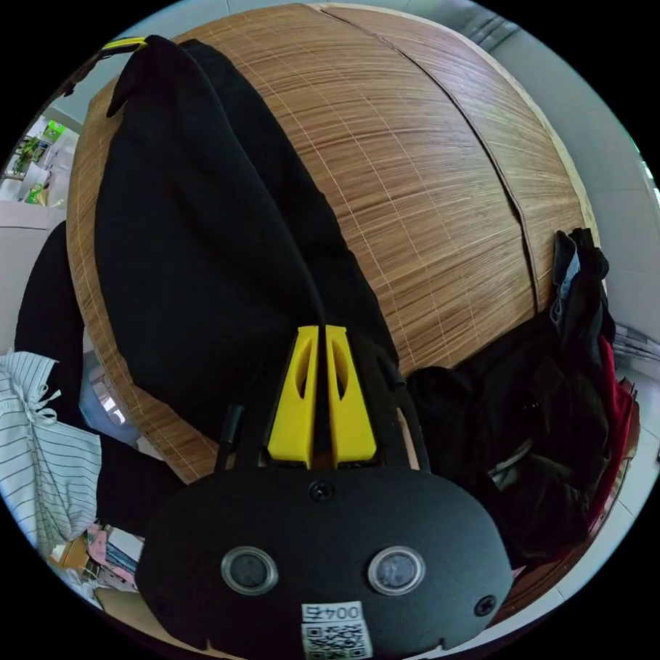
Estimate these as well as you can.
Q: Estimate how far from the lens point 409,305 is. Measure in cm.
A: 23.8 cm
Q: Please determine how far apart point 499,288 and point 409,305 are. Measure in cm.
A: 17.5 cm
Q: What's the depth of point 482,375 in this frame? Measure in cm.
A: 25.3 cm
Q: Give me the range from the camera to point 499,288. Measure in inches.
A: 10.0 in
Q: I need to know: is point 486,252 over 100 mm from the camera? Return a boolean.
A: True
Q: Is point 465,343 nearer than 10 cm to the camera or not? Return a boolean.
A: False
